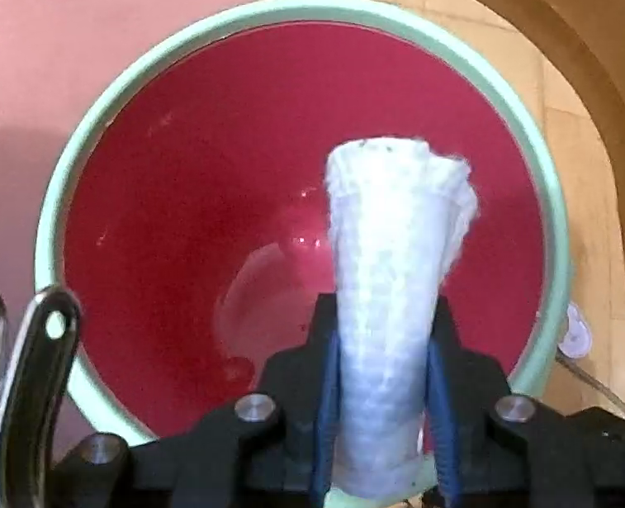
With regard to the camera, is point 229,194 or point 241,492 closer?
point 241,492

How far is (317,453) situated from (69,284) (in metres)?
0.165

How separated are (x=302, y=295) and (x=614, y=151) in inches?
15.06

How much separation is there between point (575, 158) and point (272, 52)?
1.344 ft

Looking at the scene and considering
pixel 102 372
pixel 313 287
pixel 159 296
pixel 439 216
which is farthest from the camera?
pixel 313 287

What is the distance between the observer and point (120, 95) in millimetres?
231

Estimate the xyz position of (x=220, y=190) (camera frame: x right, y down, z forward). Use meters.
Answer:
(-0.068, -0.045, 0.363)

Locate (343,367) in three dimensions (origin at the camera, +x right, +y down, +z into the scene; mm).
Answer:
(6, 26, 112)

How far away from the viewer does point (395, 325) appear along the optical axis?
0.109 metres

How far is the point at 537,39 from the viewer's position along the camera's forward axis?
1.849 feet

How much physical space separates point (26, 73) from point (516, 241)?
589 mm

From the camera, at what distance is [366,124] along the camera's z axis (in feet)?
1.007

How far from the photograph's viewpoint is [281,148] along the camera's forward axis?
349 millimetres

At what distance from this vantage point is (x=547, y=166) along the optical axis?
21.6cm

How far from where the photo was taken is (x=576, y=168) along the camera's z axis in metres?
0.512

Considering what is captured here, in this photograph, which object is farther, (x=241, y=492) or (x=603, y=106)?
(x=603, y=106)

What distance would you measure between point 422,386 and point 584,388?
1.334ft

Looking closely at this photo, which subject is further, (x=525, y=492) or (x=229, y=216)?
(x=229, y=216)

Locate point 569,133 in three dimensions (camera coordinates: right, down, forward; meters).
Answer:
(0.301, -0.137, 0.529)

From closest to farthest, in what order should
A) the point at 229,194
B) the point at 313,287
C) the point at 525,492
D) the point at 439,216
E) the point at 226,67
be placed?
the point at 525,492 → the point at 439,216 → the point at 226,67 → the point at 229,194 → the point at 313,287

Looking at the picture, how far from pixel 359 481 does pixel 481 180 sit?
0.190 m

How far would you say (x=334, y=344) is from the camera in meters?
0.107

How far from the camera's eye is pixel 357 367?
0.362 feet
